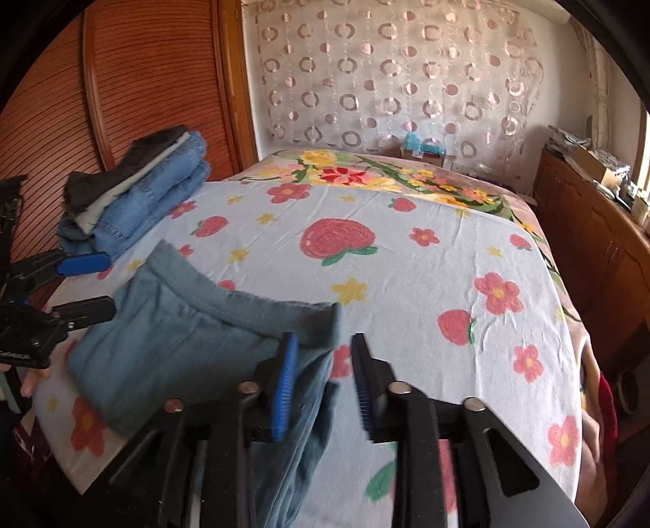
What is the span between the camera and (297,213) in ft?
1.003

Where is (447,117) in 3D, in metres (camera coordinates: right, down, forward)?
(0.911, -1.174, 1.403)

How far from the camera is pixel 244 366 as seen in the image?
0.142 metres

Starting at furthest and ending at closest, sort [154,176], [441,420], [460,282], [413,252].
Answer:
1. [154,176]
2. [413,252]
3. [460,282]
4. [441,420]

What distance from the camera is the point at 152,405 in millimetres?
116

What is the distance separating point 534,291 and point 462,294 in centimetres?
9.5

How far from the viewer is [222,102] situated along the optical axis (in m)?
0.969

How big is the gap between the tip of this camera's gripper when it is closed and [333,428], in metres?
0.055

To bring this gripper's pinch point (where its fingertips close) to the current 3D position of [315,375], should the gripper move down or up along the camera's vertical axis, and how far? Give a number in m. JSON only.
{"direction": "down", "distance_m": 0.021}

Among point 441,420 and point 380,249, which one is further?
point 380,249

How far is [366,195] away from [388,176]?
84.8cm

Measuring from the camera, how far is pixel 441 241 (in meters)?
0.254

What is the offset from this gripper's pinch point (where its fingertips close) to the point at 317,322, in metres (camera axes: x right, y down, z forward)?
(-0.005, -0.007, 0.029)

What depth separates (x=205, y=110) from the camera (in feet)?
2.984

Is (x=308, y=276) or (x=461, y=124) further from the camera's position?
(x=461, y=124)

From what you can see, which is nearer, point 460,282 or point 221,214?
point 460,282

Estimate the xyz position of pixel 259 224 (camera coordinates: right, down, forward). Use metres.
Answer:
(-0.078, -0.063, 0.294)

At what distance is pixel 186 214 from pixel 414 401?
385 mm

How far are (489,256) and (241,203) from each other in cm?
33.1

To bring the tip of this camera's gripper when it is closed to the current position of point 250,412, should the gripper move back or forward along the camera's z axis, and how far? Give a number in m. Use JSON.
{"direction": "back", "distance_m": 0.060}

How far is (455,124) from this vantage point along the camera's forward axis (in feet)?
4.604

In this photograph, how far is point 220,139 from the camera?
1079mm

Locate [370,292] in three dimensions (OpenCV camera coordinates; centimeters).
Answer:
(4.0, 1.3, 20.9)

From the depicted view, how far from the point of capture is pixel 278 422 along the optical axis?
6.6 cm

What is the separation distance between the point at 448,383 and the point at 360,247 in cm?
15.5

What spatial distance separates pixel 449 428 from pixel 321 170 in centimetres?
121.5

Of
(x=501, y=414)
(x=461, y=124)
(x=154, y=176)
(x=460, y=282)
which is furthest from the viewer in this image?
(x=461, y=124)
